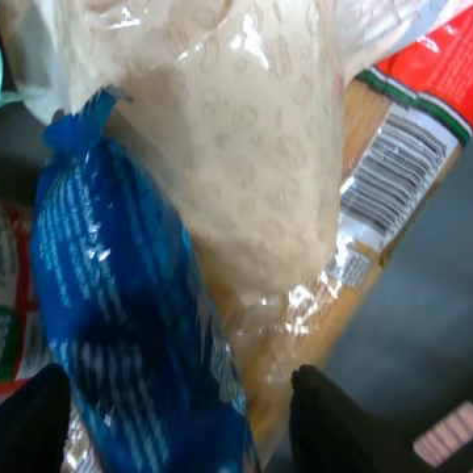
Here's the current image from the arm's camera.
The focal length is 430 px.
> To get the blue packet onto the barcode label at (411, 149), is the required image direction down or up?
up
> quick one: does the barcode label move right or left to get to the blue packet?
left
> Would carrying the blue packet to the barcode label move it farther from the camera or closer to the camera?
farther
